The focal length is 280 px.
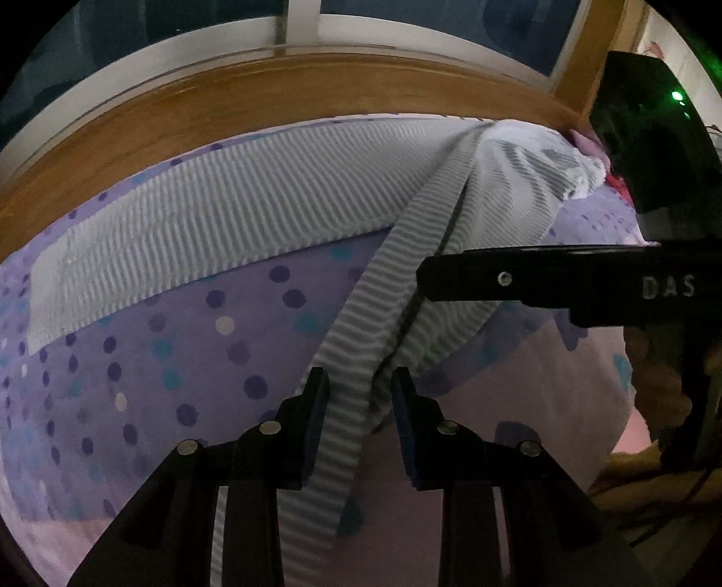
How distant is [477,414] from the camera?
137mm

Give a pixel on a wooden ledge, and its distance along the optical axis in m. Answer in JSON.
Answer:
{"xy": [271, 95], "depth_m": 0.207}

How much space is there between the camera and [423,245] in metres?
0.17

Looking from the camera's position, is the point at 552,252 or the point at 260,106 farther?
the point at 260,106

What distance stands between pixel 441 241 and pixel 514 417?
4.88 inches

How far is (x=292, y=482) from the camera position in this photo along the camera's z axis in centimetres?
6.2

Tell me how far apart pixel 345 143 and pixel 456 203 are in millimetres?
120

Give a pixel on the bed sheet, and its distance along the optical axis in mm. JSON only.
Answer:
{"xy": [181, 361], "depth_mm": 126}

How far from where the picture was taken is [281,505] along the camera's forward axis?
9.7cm

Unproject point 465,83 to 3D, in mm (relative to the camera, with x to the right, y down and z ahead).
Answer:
(152, -323, 294)

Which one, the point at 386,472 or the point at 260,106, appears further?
the point at 260,106

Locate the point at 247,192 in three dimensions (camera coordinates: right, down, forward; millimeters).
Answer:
(-87, -83, 185)

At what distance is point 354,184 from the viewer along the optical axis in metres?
0.20

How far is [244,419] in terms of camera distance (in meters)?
0.12

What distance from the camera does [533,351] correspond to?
0.16 meters

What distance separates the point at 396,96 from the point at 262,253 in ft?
0.90

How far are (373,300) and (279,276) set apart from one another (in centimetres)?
5.8

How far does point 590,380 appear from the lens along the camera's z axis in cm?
15.6
